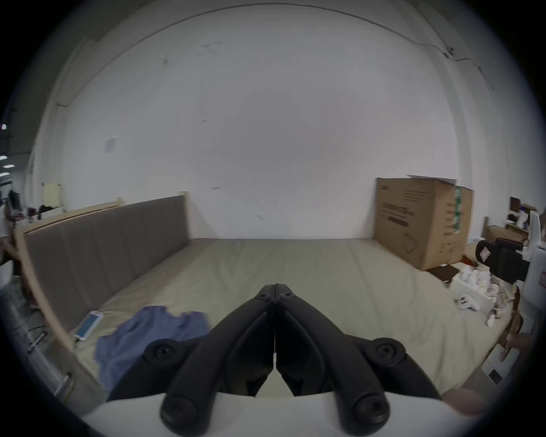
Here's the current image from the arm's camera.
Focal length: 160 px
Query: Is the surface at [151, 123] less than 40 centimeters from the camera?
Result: No
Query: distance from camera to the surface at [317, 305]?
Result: 49.6 centimeters
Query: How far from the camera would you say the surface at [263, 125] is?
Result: 104.7 centimeters
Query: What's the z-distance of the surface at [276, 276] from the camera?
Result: 69.2 centimeters
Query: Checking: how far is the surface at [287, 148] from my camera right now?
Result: 108.1 centimeters
